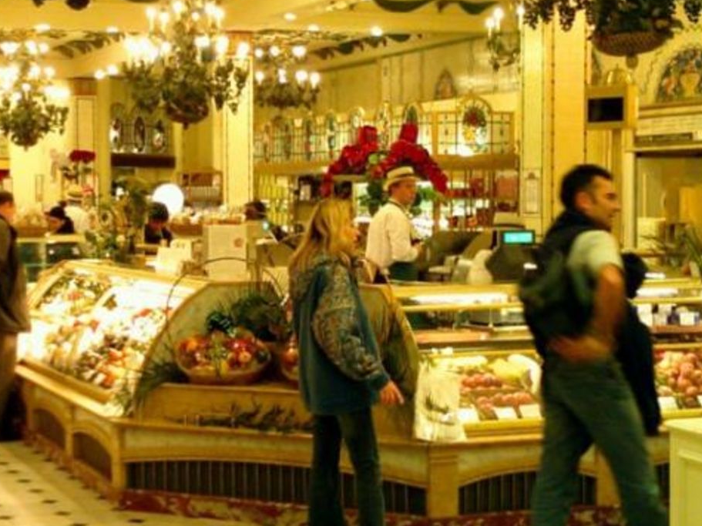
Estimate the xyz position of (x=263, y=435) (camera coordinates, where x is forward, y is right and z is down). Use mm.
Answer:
(7125, -428, 841)

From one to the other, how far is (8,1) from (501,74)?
714 centimetres

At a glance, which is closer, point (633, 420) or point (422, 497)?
point (633, 420)

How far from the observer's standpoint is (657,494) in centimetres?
548

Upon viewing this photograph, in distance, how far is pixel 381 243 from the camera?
8.86 m

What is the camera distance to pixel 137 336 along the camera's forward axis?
8031 millimetres

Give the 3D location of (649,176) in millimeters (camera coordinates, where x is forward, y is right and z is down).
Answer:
(18960, 3747, -1089)

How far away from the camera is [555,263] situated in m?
5.46

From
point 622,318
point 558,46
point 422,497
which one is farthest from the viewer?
point 558,46

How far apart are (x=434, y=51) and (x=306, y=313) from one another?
17953mm

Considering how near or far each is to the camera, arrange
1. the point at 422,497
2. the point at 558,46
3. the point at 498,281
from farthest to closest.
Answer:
the point at 558,46
the point at 498,281
the point at 422,497

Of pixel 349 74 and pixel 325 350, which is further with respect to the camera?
pixel 349 74

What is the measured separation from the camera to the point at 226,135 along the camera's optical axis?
22.1 metres

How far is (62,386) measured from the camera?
27.8 ft

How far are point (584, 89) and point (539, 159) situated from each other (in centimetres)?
77

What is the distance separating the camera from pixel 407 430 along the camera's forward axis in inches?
263

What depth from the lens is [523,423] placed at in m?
6.83

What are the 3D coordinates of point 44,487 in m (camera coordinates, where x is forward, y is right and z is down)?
(7.96, -1.69, 1.24)

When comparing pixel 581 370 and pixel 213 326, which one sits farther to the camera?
pixel 213 326

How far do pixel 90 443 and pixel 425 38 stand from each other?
16.3 meters

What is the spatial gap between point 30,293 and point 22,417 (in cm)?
111

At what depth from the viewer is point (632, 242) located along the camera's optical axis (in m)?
18.3

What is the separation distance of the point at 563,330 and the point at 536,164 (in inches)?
343
